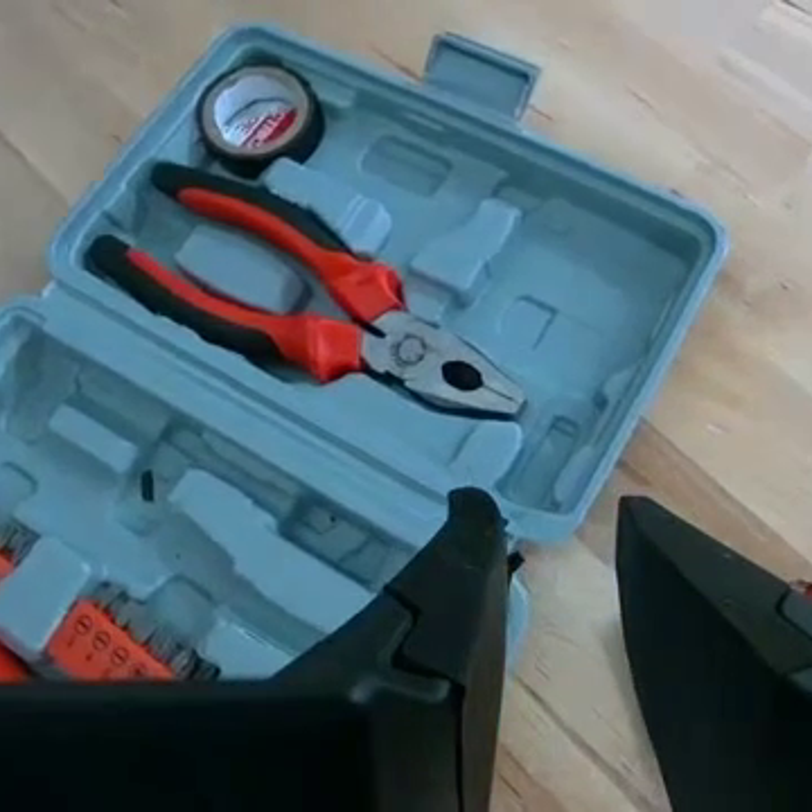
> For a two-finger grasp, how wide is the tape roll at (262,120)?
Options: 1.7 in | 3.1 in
1.7 in
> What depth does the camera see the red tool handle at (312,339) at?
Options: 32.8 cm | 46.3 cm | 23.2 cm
23.2 cm
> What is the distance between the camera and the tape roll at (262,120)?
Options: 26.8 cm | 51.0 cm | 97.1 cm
26.8 cm
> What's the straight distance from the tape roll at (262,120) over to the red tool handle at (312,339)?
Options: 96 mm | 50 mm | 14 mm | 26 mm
96 mm
